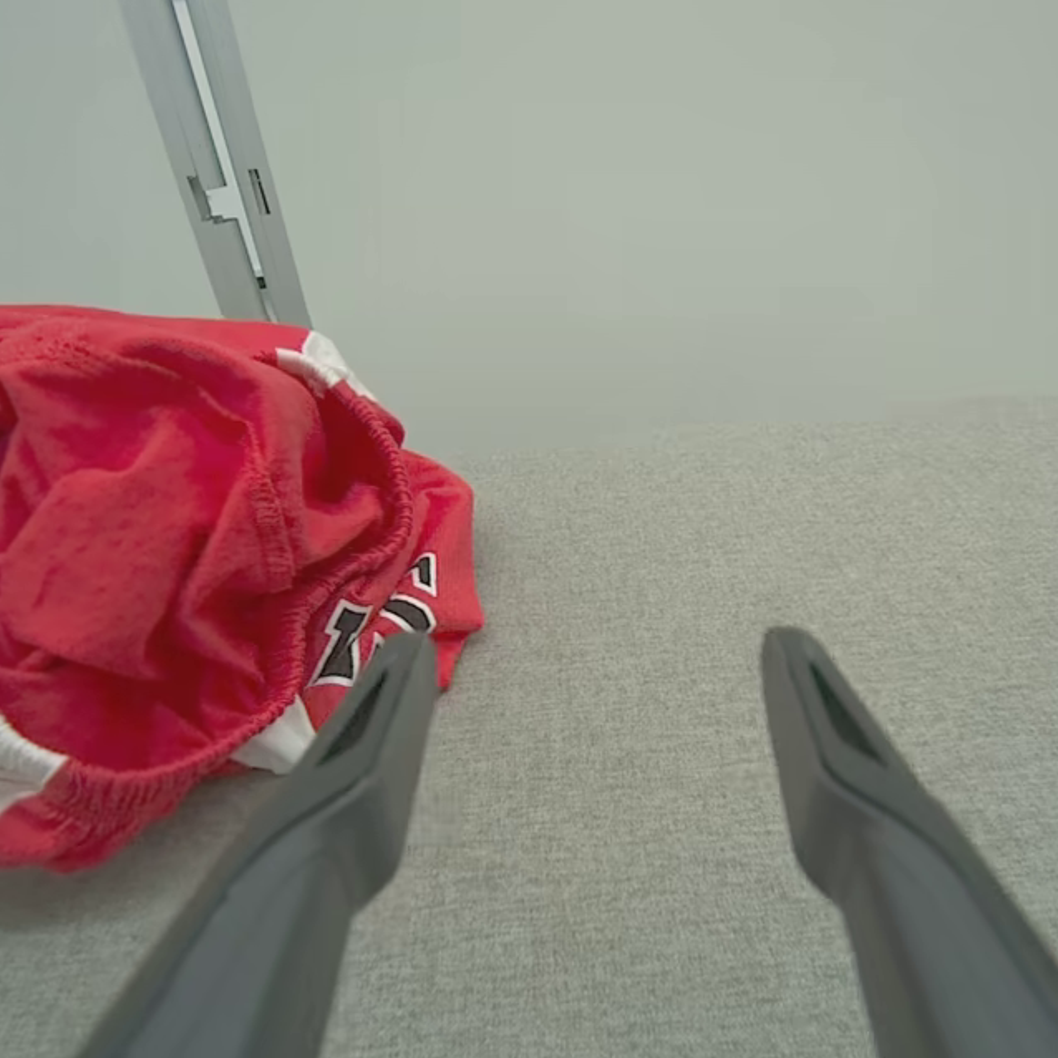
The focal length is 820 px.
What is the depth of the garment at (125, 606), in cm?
21.8
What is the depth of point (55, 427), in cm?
20.6
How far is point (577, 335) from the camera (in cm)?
77.7
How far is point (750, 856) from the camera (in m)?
0.22
